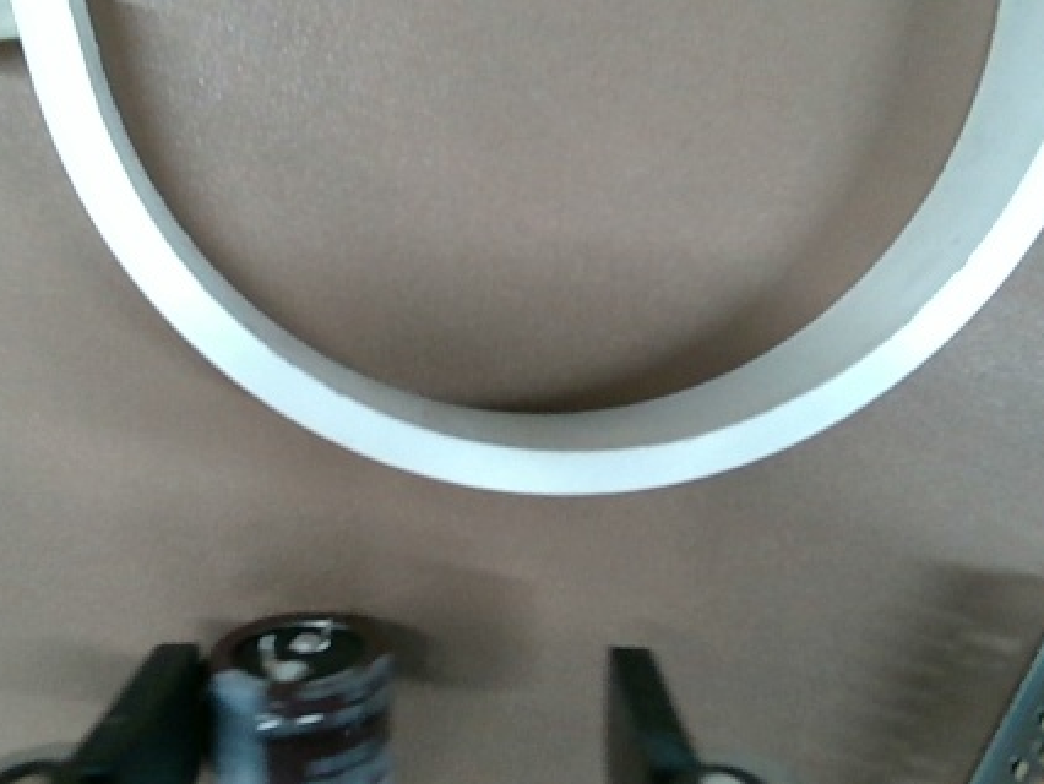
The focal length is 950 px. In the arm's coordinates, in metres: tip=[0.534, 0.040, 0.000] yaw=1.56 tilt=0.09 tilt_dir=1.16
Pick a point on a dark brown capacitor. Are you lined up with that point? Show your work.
Dark brown capacitor: at (302, 768)
Where the gripper would land: (401, 719)
Gap right in the picture ≈ -0.015 m
Gap up in the picture ≈ 0.006 m (as if seen from straight overhead; perspective puts the point's pixel below the landing spot)
Picture right, in the arm's axes = (cos(yaw), sin(yaw)) = (cos(1.56), sin(1.56)) = (0.011, 1.000)
Picture up, in the arm's axes = (-sin(yaw), cos(yaw)) = (-1.000, 0.011)
Move = gap right × picture right + gap up × picture up = -0.015 × (0.011, 1.000) + 0.006 × (-1.000, 0.011) = (-0.006, -0.015) m
Target = tip + move = (0.534, 0.040) + (-0.006, -0.015) = (0.528, 0.025) m
Distance to move = √((-0.006)² + (-0.015)²) = 0.016 m
Lined up (within 0.02 m)? 0.016 < 0.02, so yes
